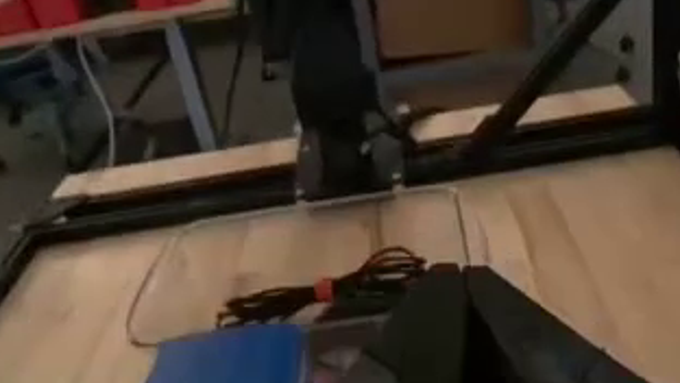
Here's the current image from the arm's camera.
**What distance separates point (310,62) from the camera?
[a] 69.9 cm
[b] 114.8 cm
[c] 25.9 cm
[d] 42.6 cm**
a

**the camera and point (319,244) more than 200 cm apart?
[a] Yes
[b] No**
b

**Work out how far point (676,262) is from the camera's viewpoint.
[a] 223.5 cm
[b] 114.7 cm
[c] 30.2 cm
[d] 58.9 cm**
d

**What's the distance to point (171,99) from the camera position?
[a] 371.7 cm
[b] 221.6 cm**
a

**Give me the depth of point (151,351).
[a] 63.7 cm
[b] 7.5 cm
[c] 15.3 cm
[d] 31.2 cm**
a

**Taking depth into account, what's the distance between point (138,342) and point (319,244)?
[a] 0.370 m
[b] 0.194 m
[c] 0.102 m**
b

